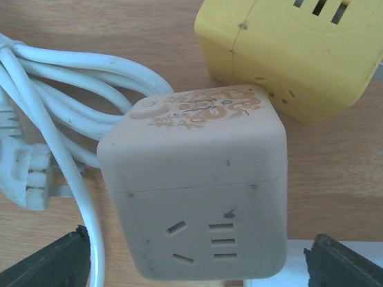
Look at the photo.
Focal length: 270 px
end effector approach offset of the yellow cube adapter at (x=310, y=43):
1.9 centimetres
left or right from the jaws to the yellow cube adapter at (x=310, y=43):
Right
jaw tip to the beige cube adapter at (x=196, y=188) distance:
2.9 centimetres
